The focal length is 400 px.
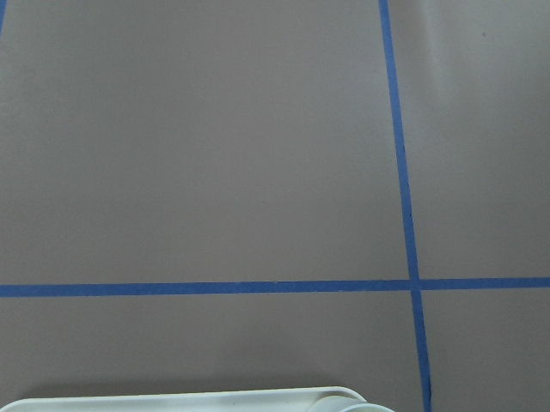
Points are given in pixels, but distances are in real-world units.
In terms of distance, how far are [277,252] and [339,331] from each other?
89 mm

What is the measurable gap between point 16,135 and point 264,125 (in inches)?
9.02

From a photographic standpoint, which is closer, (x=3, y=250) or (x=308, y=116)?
(x=3, y=250)

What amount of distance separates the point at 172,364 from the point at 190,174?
16.8cm

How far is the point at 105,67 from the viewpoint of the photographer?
39.3 cm

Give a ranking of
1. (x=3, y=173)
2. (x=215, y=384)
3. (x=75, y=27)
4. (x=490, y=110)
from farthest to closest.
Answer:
(x=490, y=110) > (x=75, y=27) > (x=3, y=173) > (x=215, y=384)

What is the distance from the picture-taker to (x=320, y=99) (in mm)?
412

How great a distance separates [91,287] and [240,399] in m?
0.16

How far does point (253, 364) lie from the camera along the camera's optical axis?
1.120 feet

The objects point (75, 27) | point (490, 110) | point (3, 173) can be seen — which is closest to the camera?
point (3, 173)

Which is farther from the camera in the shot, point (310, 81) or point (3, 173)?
point (310, 81)

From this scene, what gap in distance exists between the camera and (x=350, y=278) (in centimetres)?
36.9

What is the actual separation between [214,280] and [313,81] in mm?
225

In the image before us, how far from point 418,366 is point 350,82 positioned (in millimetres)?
286

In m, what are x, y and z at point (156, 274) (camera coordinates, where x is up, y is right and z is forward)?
(-0.058, -0.104, 0.350)

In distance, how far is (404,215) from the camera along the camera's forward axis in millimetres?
391

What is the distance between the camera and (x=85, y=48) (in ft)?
1.30

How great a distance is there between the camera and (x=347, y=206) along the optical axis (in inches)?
15.21

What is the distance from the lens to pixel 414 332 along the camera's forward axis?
0.36 m

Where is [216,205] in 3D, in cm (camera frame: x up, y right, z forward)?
(0.3, -5.4, 37.2)

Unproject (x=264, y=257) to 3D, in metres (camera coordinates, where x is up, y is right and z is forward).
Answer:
(-0.045, -0.010, 0.365)

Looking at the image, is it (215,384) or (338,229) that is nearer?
(215,384)

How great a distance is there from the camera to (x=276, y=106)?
1.325 ft
